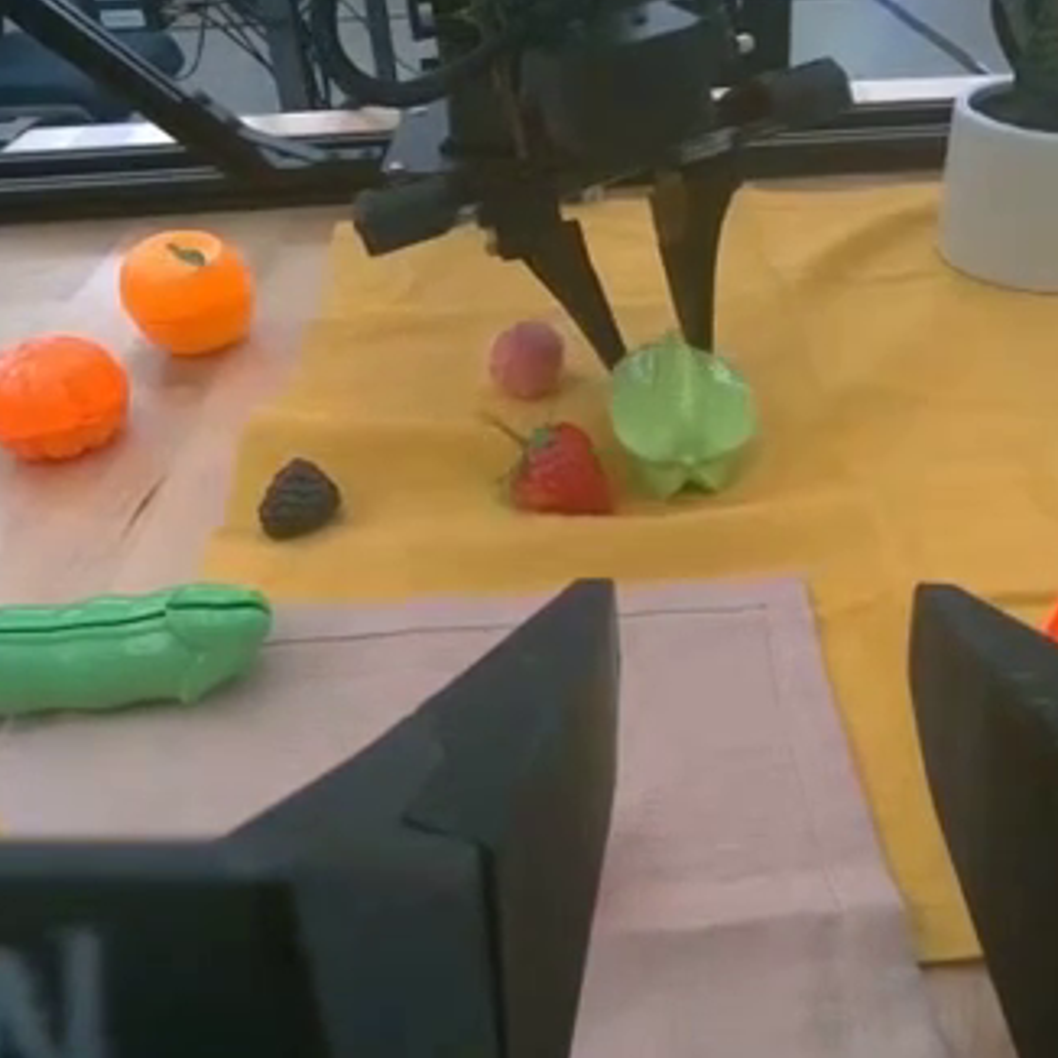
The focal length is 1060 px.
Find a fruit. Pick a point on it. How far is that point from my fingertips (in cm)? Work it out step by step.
Where the fingertips would meet: pixel (761, 666), depth ~ 10.9 cm
Fruit: pixel (559, 475), depth ~ 35.3 cm
Forward = object depth - fingertip depth = 35.3 - 10.9 = 24.4 cm
Right of the fingertips ~ -4.3 cm
Down from the fingertips ~ -2.2 cm
Straight-line distance = sqrt(forward**2 + right**2 + down**2) = sqrt(24.4**2 + (-4.3)**2 + (-2.2)**2) = 24.9 cm
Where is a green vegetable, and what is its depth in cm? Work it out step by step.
Location: (115, 650)
Edge pixels: (81, 601), (94, 707)
Apparent size = sqrt((94 - 81)**2 + (707 - 601)**2) = 107 px
Physical size ~ 2.9 cm
Distance from the camera = focal length * physical size / apparent size = 1060 * 2.9 / 107 = 28.7 cm
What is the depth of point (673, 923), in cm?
23.8
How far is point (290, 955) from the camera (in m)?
0.041
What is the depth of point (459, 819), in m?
0.063
